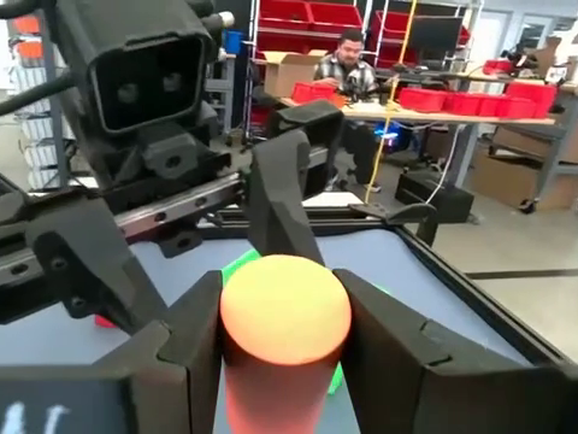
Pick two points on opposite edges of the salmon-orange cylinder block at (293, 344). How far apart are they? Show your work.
Physical size ≈ 2.3 cm
Edges: (225, 344), (341, 344)
Size in pixels = 341 - 225 = 116 px
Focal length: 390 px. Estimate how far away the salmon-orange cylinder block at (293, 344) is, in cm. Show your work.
Depth = focal length · physical size / size in pixels = 390 · 2.3 / 116 = 7.7 cm
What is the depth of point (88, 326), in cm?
37.8
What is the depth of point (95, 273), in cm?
13.4
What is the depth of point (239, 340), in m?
0.077
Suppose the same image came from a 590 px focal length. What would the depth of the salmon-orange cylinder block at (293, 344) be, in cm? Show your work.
Depth = focal length · physical size / size in pixels = 590 · 2.3 / 116 = 11.7 cm
